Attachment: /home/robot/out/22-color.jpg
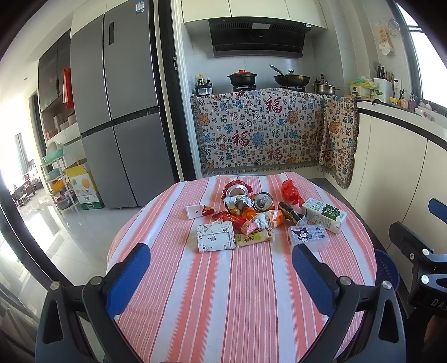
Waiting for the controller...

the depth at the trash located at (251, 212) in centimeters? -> Close to 40.8 cm.
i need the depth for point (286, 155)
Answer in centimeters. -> Estimated at 117.4 cm.
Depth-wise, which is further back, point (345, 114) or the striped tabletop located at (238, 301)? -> Point (345, 114) is the farther one.
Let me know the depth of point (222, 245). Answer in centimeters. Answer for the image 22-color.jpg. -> Looks like 35.1 cm.
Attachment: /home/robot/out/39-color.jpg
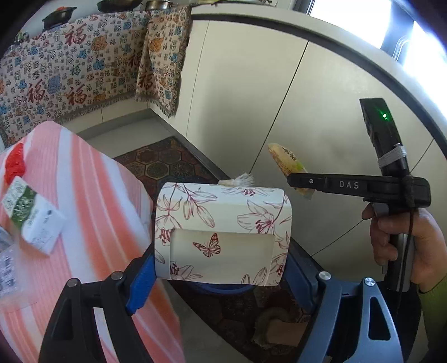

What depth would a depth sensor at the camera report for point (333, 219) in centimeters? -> Estimated at 48.3 cm.
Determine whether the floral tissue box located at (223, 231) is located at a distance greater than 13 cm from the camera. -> No
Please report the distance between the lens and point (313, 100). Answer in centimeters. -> I'd estimate 36.7 cm.
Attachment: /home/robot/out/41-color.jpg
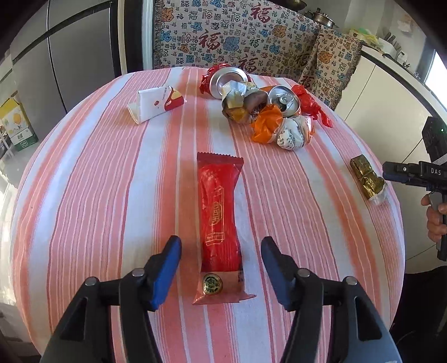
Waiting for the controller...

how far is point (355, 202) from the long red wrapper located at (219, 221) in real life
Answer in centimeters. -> Best guess: 19.8 cm.
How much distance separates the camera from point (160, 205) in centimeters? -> Around 14.5 cm.
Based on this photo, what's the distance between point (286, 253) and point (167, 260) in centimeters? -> It's about 10.2 cm.
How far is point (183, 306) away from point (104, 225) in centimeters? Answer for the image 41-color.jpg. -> Straight line: 9.8 cm.
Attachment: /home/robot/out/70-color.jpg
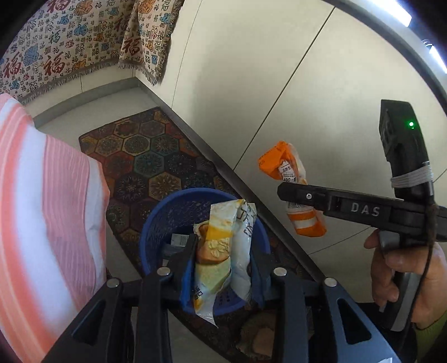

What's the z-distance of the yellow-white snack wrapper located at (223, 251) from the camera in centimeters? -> It's about 8.9 cm away.
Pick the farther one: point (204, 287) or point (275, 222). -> Point (275, 222), it's more distant.
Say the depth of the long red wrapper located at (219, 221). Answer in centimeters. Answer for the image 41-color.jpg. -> Approximately 11.6 cm.
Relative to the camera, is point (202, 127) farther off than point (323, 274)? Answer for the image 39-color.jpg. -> Yes
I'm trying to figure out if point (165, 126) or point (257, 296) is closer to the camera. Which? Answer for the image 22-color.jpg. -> Point (257, 296) is closer.
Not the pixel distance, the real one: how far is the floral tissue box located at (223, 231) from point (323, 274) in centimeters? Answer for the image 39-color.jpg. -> The distance is about 5.9 cm.
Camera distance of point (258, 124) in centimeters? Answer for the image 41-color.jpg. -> The camera is 18.8 cm from point (258, 124).
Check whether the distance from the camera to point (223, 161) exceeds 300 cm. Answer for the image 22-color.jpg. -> No
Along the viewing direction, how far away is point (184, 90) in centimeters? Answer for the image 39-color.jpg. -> Depth: 71.4 cm.
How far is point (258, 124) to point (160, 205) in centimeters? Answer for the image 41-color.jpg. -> Looks like 14.0 cm.
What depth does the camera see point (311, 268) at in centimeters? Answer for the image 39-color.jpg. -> The camera is 7.4 cm from point (311, 268).
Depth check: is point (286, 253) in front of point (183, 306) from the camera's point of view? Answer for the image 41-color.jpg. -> No
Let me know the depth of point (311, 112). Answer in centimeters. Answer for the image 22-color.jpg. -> Somewhere near 99.3 cm.
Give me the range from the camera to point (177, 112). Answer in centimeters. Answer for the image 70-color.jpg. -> Its depth is about 68.9 cm.
